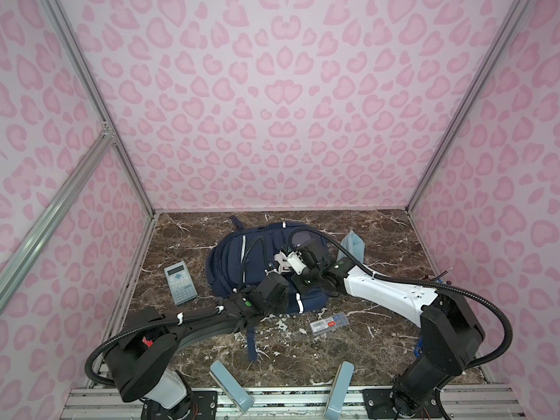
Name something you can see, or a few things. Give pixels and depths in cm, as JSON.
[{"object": "grey pocket calculator", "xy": [182, 288], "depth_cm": 97.0}, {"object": "aluminium base rail", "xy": [302, 413], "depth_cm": 73.7}]
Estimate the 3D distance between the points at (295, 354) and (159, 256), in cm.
63.4
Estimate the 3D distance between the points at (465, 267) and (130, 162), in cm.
128.5
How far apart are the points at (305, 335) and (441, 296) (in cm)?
47.8
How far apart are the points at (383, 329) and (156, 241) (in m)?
0.91
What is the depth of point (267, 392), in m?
0.78
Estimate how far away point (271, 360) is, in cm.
82.7
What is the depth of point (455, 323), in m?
0.49
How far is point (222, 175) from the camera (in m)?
1.13
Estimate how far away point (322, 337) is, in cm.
87.0
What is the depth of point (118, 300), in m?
1.01
